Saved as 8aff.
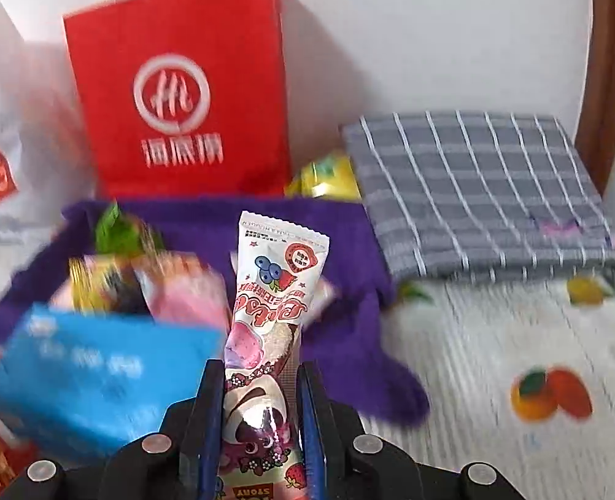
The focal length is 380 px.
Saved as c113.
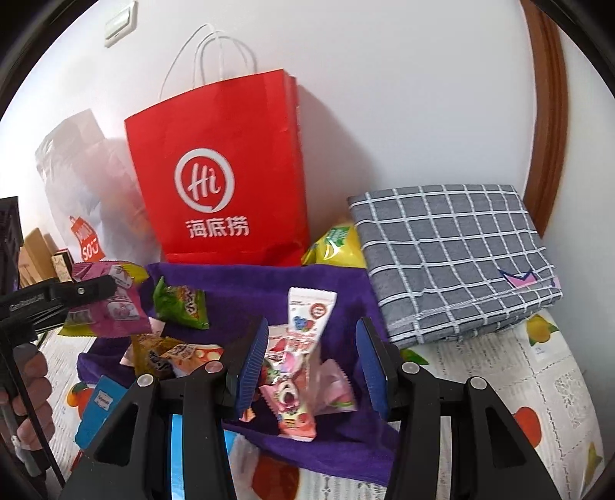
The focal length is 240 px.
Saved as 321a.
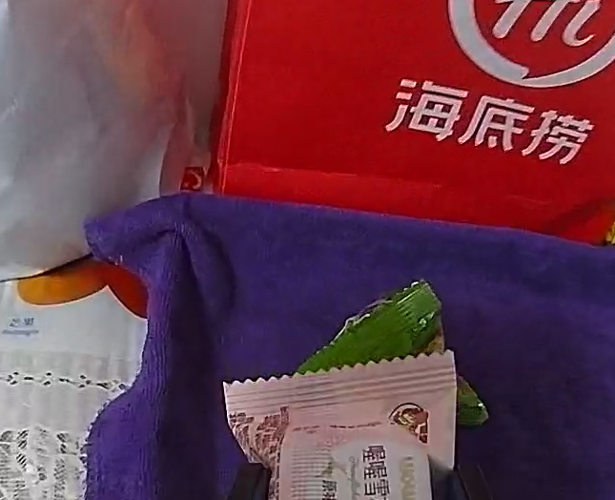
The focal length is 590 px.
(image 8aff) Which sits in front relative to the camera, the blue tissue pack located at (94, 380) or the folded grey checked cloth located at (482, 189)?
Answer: The blue tissue pack
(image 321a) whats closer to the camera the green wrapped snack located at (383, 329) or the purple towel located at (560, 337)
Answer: The green wrapped snack
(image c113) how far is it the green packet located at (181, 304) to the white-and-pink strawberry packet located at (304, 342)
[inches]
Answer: 6.9 inches
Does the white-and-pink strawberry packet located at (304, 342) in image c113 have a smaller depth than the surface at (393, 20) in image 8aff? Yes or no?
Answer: Yes
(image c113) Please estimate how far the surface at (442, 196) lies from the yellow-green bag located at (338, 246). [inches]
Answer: 7.4 inches
